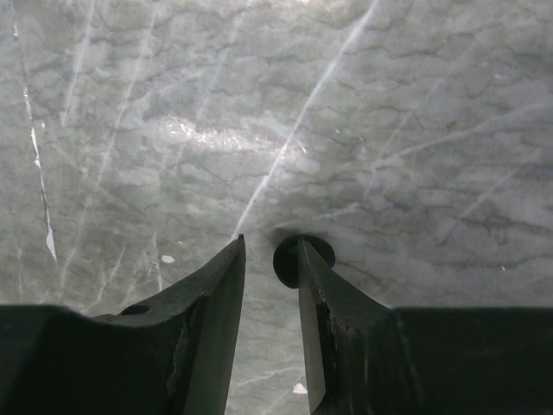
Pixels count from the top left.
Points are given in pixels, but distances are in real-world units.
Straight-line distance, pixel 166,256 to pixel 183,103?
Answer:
8.5cm.
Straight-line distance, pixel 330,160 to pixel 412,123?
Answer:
3.4cm.
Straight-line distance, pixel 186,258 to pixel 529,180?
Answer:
15.9cm.
